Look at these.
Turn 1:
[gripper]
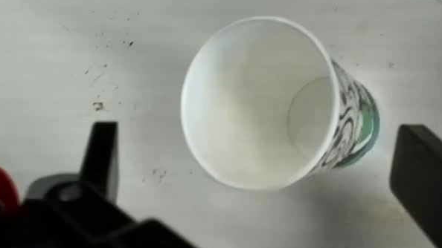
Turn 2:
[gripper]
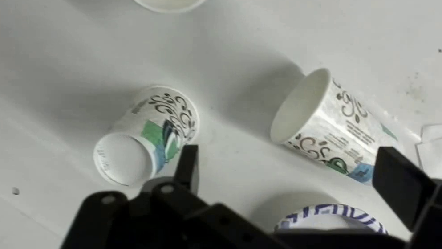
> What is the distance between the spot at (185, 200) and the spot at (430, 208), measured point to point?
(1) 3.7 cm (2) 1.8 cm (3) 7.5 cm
3
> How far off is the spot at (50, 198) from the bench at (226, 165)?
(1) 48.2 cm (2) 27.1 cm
2
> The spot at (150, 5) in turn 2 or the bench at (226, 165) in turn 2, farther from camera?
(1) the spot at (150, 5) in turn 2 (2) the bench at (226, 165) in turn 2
2
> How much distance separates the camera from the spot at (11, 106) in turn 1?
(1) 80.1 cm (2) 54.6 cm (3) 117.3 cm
2
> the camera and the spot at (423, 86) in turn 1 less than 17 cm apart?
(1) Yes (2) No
2
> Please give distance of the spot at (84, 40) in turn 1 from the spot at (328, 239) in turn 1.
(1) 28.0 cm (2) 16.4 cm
1
